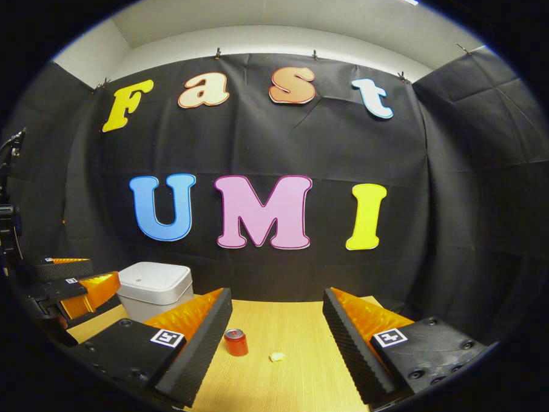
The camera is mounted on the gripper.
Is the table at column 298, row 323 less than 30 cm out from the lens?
No
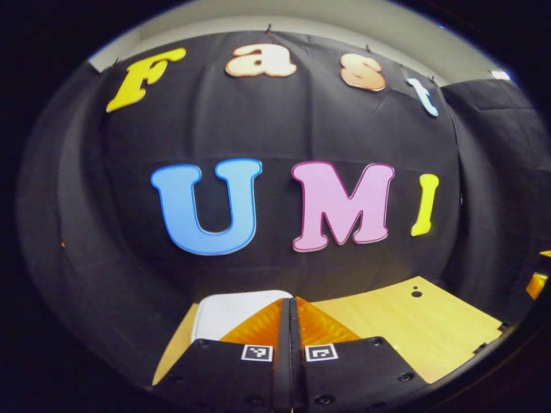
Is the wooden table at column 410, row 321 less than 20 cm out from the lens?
No
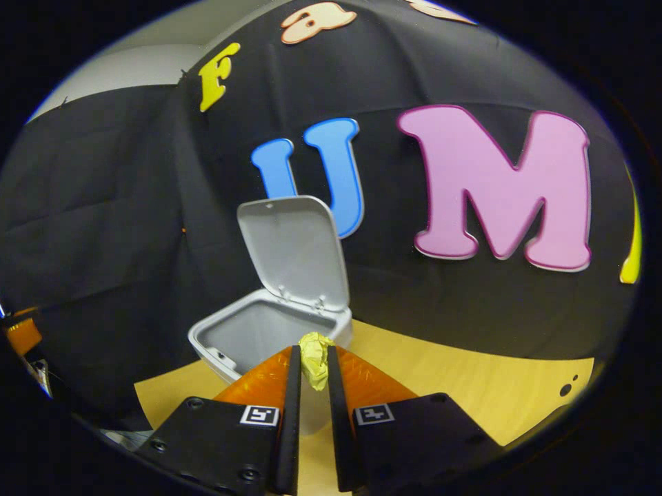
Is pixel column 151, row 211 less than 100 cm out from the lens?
Yes
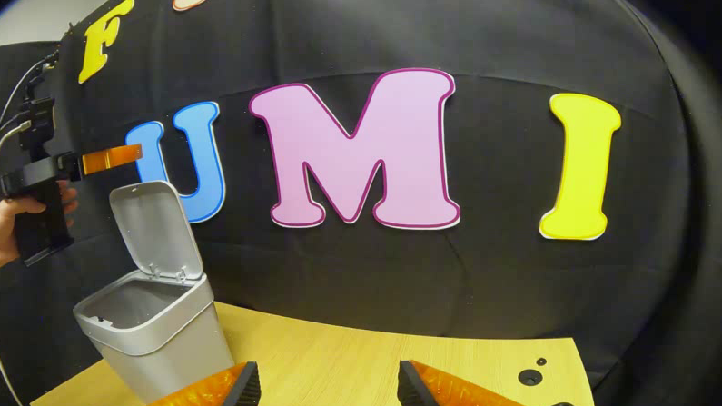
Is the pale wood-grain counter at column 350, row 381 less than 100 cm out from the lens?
Yes
